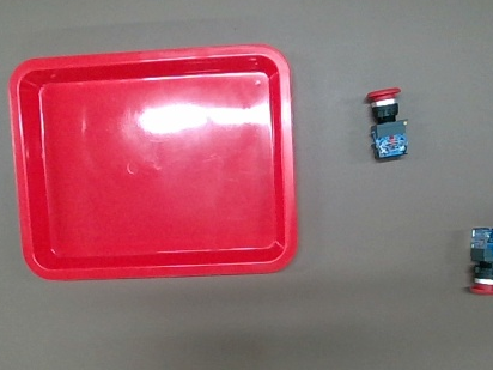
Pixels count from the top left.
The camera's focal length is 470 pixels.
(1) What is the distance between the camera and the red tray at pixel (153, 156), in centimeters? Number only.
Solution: 56.8
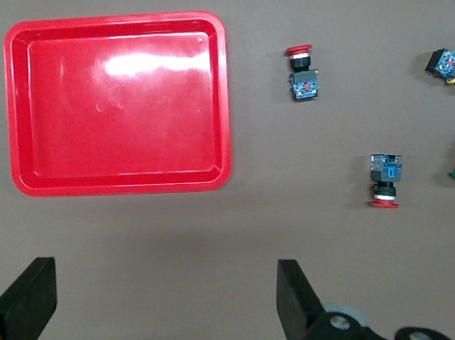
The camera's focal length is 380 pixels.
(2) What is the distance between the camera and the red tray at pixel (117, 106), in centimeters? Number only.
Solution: 58.0
